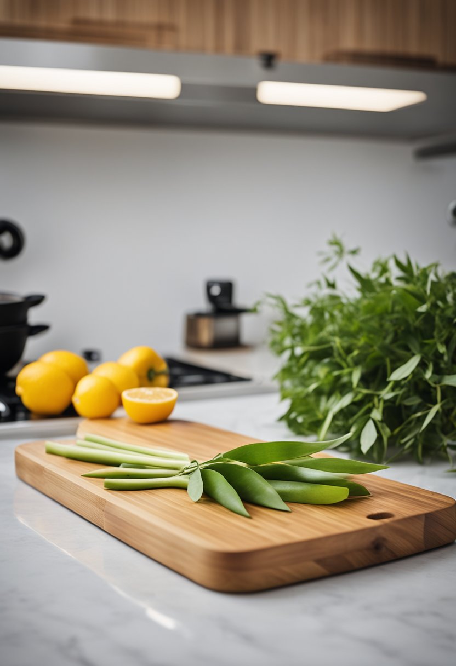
| width of the yellow lemon at (44, 388) in scene (metres) | 0.06 |
| the green herb plant at (227, 472) measured length (metres) | 0.32 |
| longest extent of the halved lemon at (148, 403) (metres) | 0.06 |
| length (the under-cabinet light strip at (336, 96)) (metres) | 0.26 |
